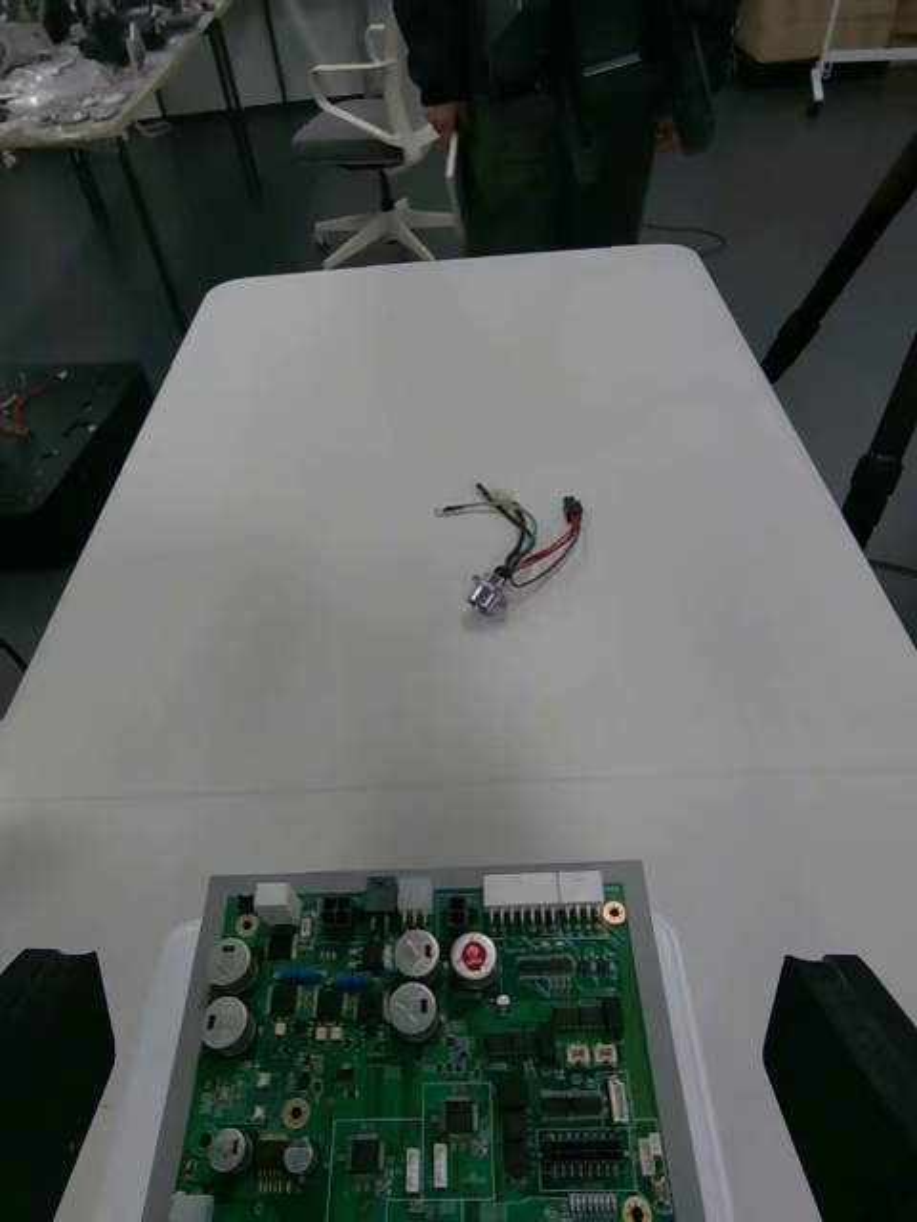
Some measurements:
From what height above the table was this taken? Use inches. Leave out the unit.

18.6

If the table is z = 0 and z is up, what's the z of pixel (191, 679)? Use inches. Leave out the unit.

0.0

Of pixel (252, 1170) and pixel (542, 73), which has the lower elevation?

pixel (252, 1170)

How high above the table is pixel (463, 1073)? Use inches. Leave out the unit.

5.9

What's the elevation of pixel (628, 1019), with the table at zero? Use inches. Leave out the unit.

6.0

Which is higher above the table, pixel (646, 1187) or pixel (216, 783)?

pixel (646, 1187)

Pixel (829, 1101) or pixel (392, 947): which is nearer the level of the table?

pixel (392, 947)

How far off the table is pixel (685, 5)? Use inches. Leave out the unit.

15.9

